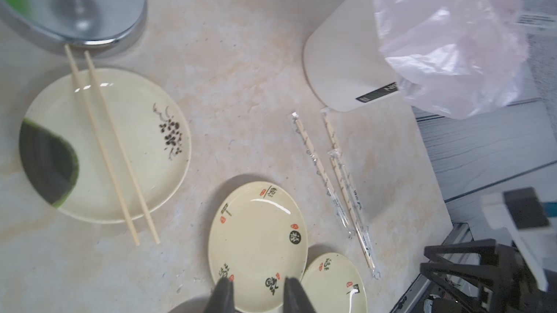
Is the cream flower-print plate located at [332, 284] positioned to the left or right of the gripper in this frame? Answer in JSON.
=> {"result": "right"}
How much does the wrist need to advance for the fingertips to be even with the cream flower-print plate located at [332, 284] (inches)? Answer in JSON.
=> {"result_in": 7.3}
